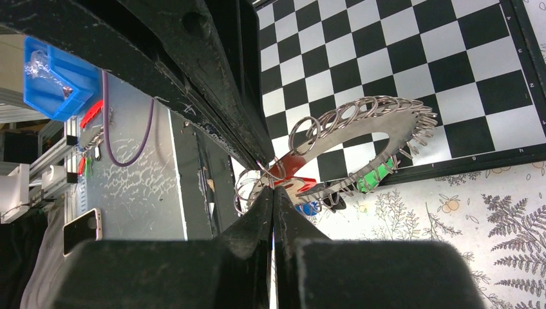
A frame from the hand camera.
1. Ranking the spot at pixel (28, 292) and the spot at pixel (533, 96) by distance from the camera, which comes out farther?
the spot at pixel (28, 292)
2. Is it the spot at pixel (458, 198) or the spot at pixel (300, 223) that's farther from the camera?
the spot at pixel (458, 198)
3. The spot at pixel (30, 190) vs the spot at pixel (186, 215), which is nearer the lens?
the spot at pixel (186, 215)
4. Estimate the camera's range to the spot at pixel (4, 150). Measure in m.
2.184 m
5. Not the pixel distance, the real one: how far is the spot at pixel (533, 96) from the spot at pixel (28, 292) (m)?
1.204 m
6. What's the distance between the spot at pixel (4, 150) and the spot at pixel (30, 190) (m)?
1.923 m
